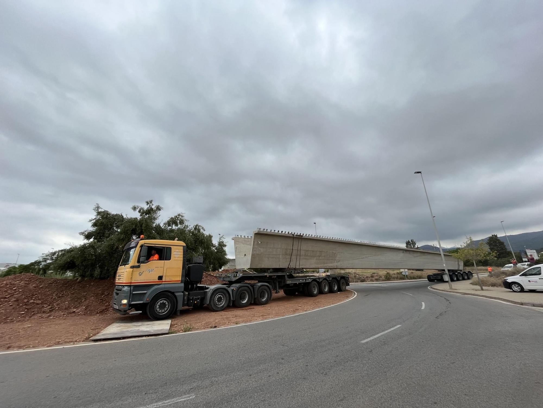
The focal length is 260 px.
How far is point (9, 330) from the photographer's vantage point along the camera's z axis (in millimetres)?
9547

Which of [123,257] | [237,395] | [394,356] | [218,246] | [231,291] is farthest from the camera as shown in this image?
[218,246]

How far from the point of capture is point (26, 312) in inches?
496

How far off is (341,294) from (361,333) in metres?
14.2

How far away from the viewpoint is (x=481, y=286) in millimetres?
19656

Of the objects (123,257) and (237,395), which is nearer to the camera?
(237,395)

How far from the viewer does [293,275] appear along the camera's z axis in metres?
19.5

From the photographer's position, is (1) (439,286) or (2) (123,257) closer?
(2) (123,257)

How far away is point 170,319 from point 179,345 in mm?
4573

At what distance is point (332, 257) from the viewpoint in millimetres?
23797

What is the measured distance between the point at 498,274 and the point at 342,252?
2130 cm

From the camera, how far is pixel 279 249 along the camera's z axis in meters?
19.4

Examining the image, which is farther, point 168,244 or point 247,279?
point 247,279

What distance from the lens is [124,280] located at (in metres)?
10.3

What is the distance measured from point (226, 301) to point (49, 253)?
1355 centimetres

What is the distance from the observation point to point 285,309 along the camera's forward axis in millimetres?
13359

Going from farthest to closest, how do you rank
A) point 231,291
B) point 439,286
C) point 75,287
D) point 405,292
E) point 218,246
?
point 218,246, point 439,286, point 405,292, point 75,287, point 231,291

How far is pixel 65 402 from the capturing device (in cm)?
378

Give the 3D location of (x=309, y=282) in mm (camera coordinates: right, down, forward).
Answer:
(2940, 5994, 19516)

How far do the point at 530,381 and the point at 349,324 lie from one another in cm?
489

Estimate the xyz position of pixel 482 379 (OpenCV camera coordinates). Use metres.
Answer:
(3.40, 2.83, 4.12)

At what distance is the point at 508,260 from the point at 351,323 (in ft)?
306

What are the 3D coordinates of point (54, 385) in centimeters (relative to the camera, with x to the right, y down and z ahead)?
(-376, 315, 443)
